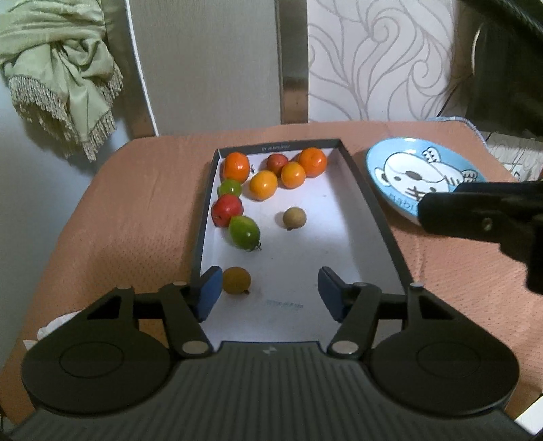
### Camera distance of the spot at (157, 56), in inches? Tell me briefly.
15.6in, roughly.

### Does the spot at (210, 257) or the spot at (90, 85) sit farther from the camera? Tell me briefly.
the spot at (90, 85)

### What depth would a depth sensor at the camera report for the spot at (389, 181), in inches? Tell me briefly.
The camera is 12.7in from the spot at (389, 181).

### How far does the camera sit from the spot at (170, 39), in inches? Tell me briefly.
It's about 14.8in away.

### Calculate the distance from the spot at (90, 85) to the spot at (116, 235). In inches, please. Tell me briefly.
roughly 12.2in

